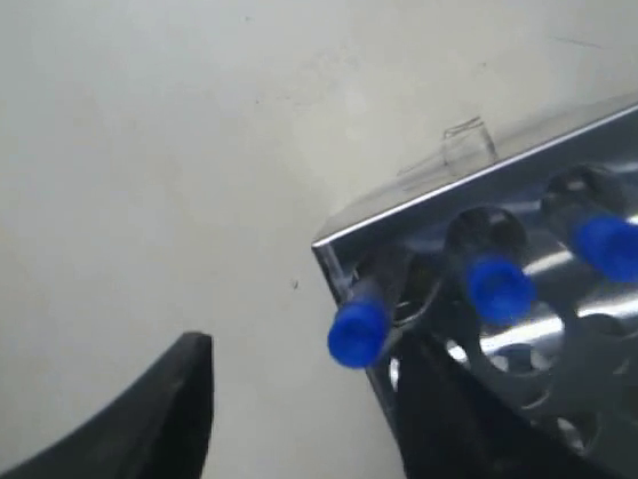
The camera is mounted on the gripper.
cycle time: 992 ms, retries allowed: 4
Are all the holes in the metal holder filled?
No, some of the holes are empty.

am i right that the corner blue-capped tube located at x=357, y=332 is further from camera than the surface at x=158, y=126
no

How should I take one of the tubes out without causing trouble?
Grip it gently near the top and lift it along the line of its hole so it doesn't catch on the rim.

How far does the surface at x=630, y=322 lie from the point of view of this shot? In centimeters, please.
14.8

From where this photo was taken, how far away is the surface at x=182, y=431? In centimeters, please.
9.3

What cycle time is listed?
992 ms

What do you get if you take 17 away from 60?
Taking 17 away from 60 leaves 43.

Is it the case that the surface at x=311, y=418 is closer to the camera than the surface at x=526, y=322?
no

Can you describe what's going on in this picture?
A shiny metal rack with round holes sits at an angle on a pale surface, holding clear tubes topped in blue. Two dark, blurry gripper fingers reach in from the bottom edge, one of them close to the rack.

